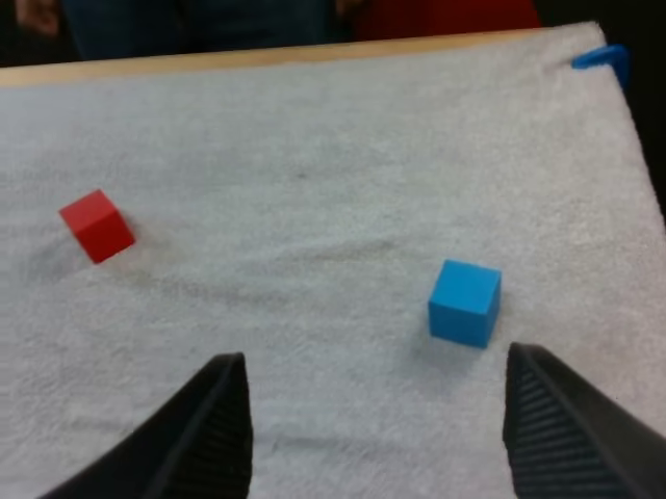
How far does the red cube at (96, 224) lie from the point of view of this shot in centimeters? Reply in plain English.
Estimated at 53.0 cm.
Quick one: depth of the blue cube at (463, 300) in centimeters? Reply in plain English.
I'd estimate 42.0 cm.
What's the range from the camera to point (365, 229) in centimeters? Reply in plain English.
Point (365, 229) sits about 52.8 cm away.
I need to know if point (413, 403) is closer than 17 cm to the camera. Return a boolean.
False
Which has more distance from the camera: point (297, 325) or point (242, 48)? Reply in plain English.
Point (242, 48) lies farther out.
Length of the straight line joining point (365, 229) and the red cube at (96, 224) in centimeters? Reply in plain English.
Somewhere around 22.4 cm.
